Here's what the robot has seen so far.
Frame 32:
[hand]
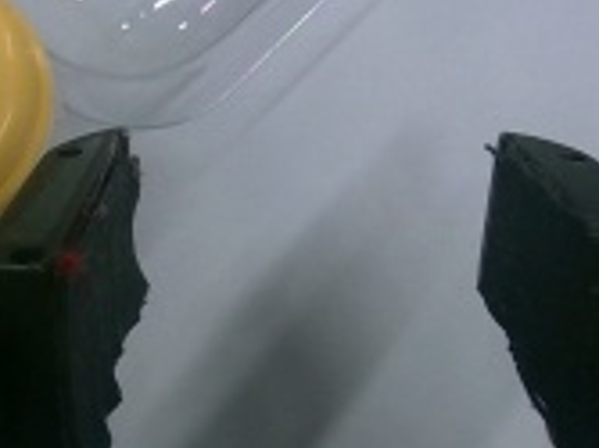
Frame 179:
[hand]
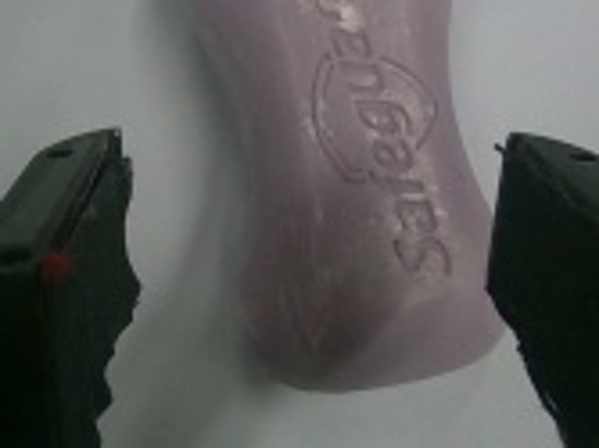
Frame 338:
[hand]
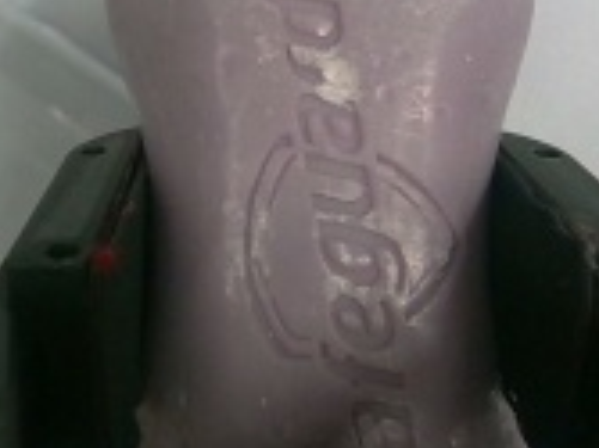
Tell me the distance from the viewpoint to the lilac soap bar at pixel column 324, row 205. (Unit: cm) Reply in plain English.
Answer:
7.1 cm, roughly.
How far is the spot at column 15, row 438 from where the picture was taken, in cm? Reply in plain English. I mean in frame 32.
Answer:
Maybe 7.5 cm.
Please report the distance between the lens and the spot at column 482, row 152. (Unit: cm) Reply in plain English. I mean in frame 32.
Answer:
Around 14.8 cm.
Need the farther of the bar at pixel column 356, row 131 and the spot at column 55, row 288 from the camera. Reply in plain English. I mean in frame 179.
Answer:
The bar at pixel column 356, row 131 is farther.
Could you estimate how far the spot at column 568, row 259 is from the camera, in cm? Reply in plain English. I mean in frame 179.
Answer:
The camera is 8.6 cm from the spot at column 568, row 259.
